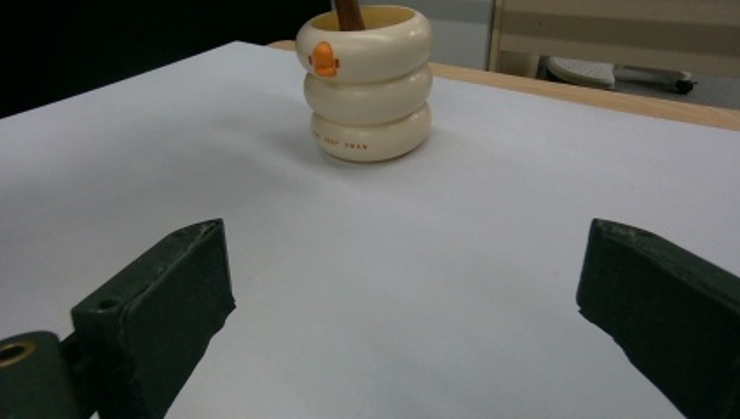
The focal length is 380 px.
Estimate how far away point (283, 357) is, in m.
0.180
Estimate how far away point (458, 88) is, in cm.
41.5
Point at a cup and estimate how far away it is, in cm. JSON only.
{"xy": [367, 82], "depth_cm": 26.2}
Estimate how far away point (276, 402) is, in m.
0.163
